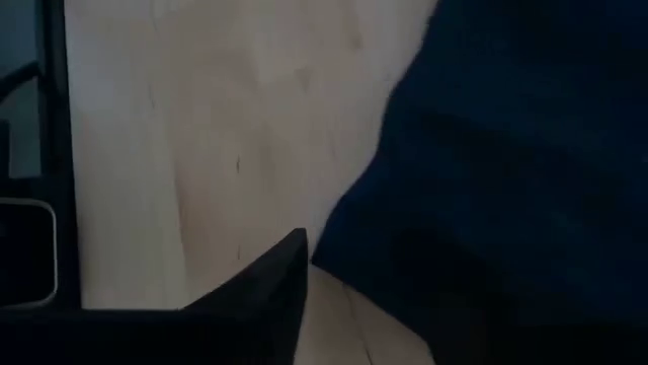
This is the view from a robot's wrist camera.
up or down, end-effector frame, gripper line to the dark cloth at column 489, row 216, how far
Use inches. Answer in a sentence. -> The TCP, moving up or down in the tool frame to center on the dark cloth at column 489, row 216, needs to go 0.5 in up.
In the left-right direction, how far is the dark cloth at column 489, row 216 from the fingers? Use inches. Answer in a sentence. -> The lateral move that lines the hand up with the dark cloth at column 489, row 216 is 1.5 in to the right.
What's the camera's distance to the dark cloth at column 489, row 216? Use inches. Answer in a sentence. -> From where the picture was taken, the dark cloth at column 489, row 216 is about 3.8 in away.
